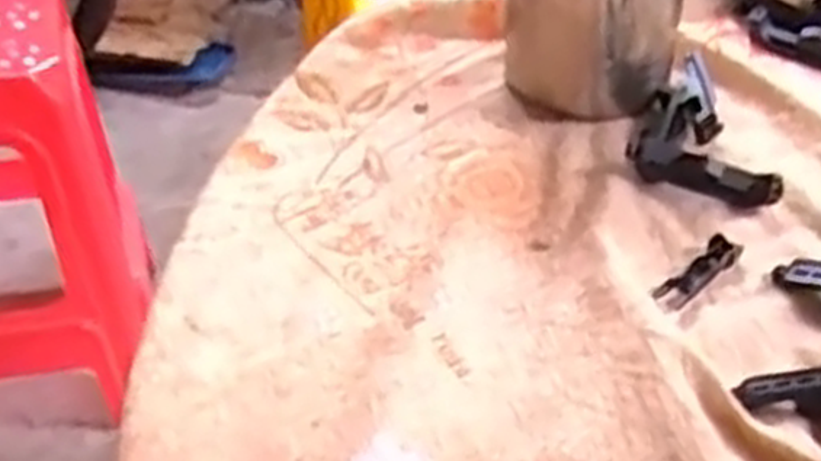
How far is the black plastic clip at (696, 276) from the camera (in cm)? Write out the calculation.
Endpoints: (666, 308), (736, 243)
Real size: about 4.3 cm
Size in the image = sqrt((736 - 666)^2 + (308 - 243)^2) = 96 px
Focal length: about 1130 px
Distance = focal length * real size / size in the image = 1130 * 4.3 / 96 = 50.6 cm
